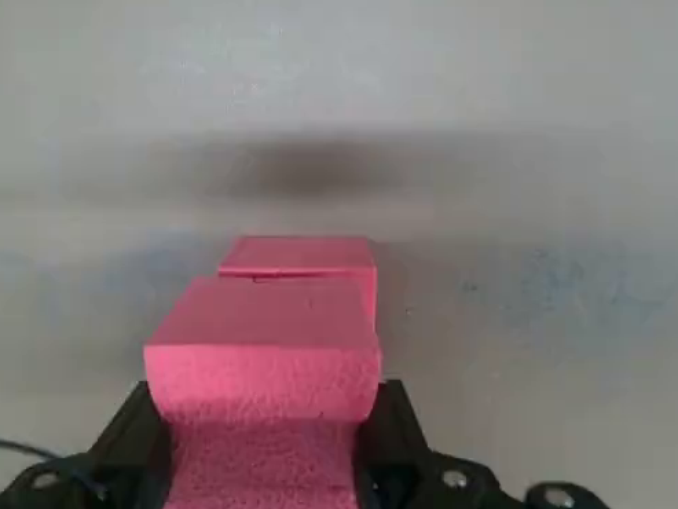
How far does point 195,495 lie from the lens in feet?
0.414

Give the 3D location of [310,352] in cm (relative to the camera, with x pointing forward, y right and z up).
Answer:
(11.7, -0.6, -2.1)

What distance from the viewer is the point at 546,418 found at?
0.293m

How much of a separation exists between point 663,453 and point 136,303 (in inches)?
11.50

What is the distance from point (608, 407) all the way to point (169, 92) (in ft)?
0.907

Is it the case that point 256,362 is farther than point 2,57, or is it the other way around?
point 2,57

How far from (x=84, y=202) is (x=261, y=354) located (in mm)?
178

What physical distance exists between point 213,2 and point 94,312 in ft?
0.535

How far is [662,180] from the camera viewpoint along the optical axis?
26.5 cm

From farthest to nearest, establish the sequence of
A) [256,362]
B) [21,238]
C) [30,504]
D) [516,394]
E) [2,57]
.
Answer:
[516,394], [21,238], [2,57], [256,362], [30,504]

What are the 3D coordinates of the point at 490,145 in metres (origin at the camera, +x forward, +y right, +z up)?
(0.255, 0.072, 0.052)

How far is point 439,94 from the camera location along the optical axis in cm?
24.8

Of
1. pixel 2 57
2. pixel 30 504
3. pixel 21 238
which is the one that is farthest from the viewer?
pixel 21 238

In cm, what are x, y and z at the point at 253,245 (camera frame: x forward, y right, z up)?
(24.4, -4.0, 0.4)

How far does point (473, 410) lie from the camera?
29.0cm

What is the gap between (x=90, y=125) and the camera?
24.2 centimetres

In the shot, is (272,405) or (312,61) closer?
(272,405)

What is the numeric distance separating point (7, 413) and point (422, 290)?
9.04 inches

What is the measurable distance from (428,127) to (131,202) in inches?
5.80

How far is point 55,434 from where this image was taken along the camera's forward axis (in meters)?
0.280

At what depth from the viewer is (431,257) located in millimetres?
267

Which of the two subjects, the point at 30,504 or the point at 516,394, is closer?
the point at 30,504

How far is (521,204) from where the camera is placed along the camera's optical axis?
0.263 meters
